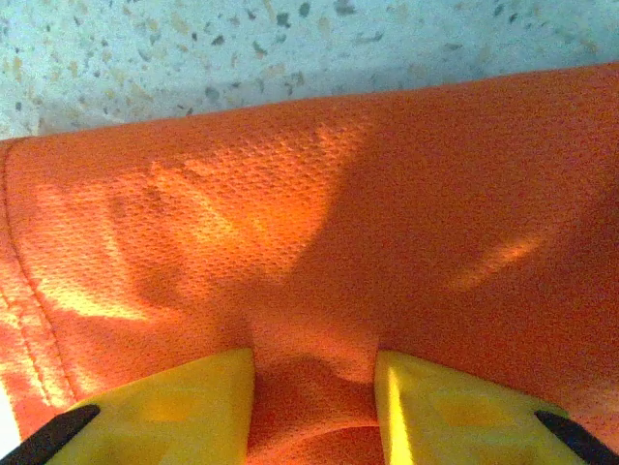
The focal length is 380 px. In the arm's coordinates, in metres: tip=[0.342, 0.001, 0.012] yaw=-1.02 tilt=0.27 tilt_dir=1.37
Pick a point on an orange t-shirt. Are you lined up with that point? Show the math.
Orange t-shirt: pixel (437, 223)
Spot straight below the gripper: (314, 370)
Gap right in the image ≈ 0.025 m
Gap up in the image ≈ 0.040 m
Image right, in the arm's axes = (cos(yaw), sin(yaw)) = (cos(-1.02), sin(-1.02)) = (0.523, -0.852)
Image up, in the arm's axes = (-sin(yaw), cos(yaw)) = (0.852, 0.523)
Move = gap right × image right + gap up × image up = 0.025 × (0.523, -0.852) + 0.040 × (0.852, 0.523) = (0.047, 0.000) m
Target = tip + move = (0.342, 0.001) + (0.047, 0.000) = (0.389, 0.001) m
Distance to move = √(0.047² + 0.000²) = 0.047 m
Lined up (within 0.02 m)? 0.047 ≥ 0.02, so no
